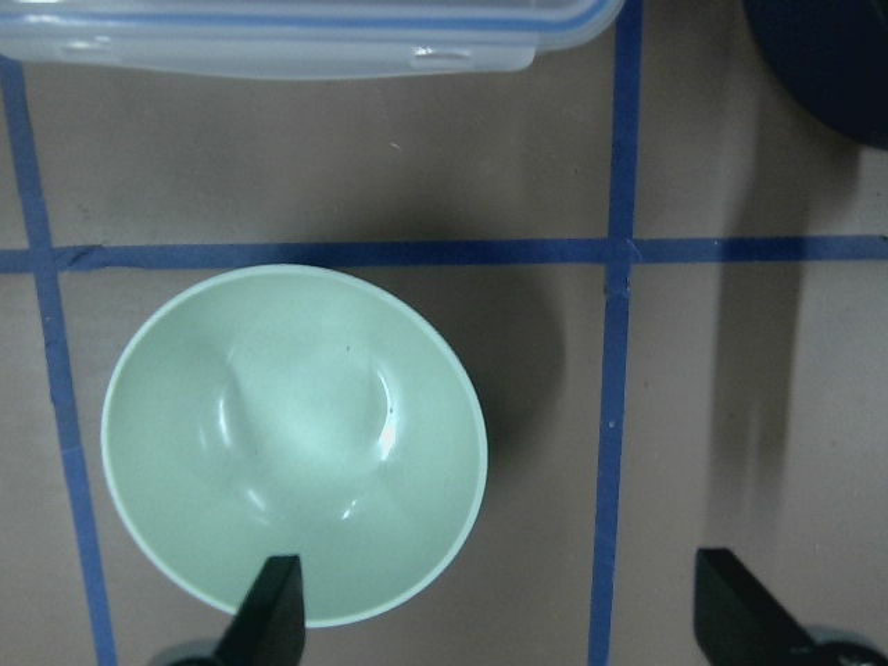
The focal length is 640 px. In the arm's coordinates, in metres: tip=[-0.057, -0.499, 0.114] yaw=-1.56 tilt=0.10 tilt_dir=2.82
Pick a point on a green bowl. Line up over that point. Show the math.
Green bowl: at (292, 412)
Where the gripper would land: (488, 468)
Gap right in the image ≈ -0.083 m
Gap up in the image ≈ 0.003 m
Image right, in the arm's axes = (cos(yaw), sin(yaw)) = (cos(-1.56), sin(-1.56)) = (0.011, -1.000)
Image up, in the arm's axes = (-sin(yaw), cos(yaw)) = (1.000, 0.011)
Move = gap right * image right + gap up * image up = -0.083 * (0.011, -1.000) + 0.003 * (1.000, 0.011) = (0.002, 0.083) m
New position = tip + move = (-0.057, -0.499) + (0.002, 0.083) = (-0.055, -0.416) m
Length of the move = sqrt(0.002^2 + 0.083^2) = 0.083 m
Already lined up (within 0.02 m)? 0.083 >= 0.02, so no
